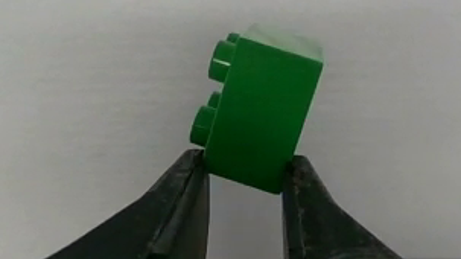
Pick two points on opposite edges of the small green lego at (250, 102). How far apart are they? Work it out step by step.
Physical span ≈ 2.1 cm
Edge pixels: (216, 91), (303, 120)
Apparent span = sqrt((303 - 216)^2 + (120 - 91)^2) = 92 px
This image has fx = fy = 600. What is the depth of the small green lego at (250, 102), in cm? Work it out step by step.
Depth = focal length * physical span / apparent span = 600 * 2.1 / 92 = 13.7 cm
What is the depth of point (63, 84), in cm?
22.6
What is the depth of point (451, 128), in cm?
23.7
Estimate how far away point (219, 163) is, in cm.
14.3
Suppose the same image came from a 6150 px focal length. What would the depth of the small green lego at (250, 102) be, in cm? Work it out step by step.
Depth = focal length * physical span / apparent span = 6150 * 2.1 / 92 = 140.4 cm
